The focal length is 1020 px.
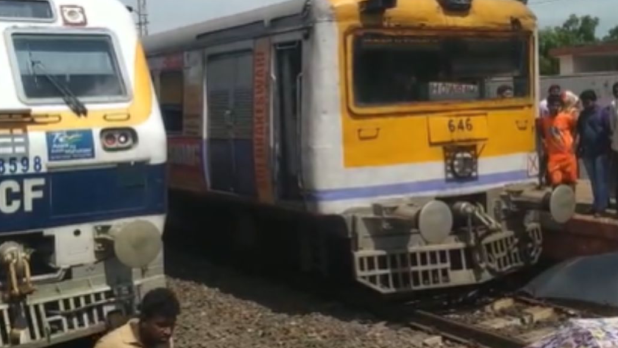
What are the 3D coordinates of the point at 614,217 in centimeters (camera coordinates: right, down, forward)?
(311, 45, 1044)

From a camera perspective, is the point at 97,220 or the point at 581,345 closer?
the point at 581,345

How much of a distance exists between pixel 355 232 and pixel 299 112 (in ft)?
3.73

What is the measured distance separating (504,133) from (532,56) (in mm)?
804

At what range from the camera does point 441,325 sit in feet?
27.4

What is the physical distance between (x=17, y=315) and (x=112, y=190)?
0.98 metres

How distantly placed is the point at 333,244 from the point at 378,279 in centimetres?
97

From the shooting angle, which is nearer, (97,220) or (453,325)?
(97,220)

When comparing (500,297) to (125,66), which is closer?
(125,66)

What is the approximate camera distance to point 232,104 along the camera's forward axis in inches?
399

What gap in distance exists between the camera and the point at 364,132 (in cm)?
872

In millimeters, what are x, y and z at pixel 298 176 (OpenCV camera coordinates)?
(-91, 18, 8875)

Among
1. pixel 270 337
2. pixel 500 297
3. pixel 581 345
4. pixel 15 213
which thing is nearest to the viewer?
pixel 581 345

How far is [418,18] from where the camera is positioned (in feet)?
29.4

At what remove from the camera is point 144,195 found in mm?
6761

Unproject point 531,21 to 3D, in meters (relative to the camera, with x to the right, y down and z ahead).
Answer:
(2.12, -1.45, 9.72)

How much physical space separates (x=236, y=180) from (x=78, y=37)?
3.53 metres

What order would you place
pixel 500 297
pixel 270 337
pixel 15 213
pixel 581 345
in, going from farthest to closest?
pixel 500 297 → pixel 270 337 → pixel 15 213 → pixel 581 345

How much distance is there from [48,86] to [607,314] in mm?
4863

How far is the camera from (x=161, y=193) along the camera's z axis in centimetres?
684

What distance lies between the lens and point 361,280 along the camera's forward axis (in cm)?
857

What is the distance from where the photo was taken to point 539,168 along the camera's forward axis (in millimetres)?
10052

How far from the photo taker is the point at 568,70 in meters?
35.7
